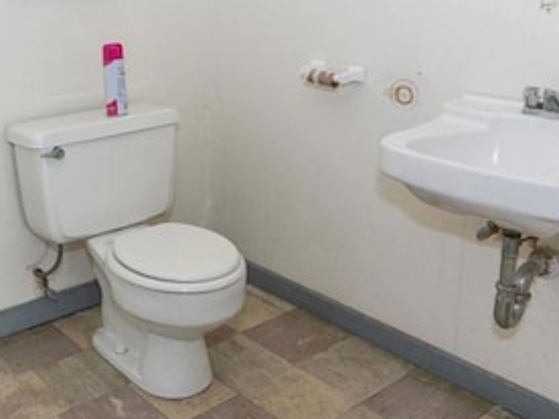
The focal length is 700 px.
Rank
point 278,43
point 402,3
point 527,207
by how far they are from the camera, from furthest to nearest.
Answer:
1. point 278,43
2. point 402,3
3. point 527,207

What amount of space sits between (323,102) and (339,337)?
74 cm

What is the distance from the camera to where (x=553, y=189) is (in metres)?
1.33

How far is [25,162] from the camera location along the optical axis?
75.5 inches

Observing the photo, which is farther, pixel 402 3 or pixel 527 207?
pixel 402 3

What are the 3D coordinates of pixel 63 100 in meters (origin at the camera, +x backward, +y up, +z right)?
(-2.05, 0.33, -0.66)

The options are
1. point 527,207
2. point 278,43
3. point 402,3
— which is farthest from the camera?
point 278,43

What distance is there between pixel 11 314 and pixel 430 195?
137cm

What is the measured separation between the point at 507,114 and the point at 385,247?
0.60 m

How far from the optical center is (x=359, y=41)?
200cm

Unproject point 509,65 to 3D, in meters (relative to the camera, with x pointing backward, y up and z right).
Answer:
(-1.74, 0.35, 0.54)

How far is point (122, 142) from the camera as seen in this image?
201 centimetres

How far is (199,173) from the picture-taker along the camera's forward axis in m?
2.57

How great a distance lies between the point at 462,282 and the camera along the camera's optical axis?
2.01 meters

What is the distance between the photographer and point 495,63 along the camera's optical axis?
1763mm

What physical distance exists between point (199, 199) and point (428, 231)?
3.00 feet

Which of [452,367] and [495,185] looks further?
[452,367]

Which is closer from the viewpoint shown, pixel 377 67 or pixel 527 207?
pixel 527 207

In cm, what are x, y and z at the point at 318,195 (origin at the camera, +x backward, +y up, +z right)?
(-228, 5, 12)

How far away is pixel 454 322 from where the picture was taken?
6.77ft

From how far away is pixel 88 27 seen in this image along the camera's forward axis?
2049 mm

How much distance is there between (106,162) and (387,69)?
840 mm

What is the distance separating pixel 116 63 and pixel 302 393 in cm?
107
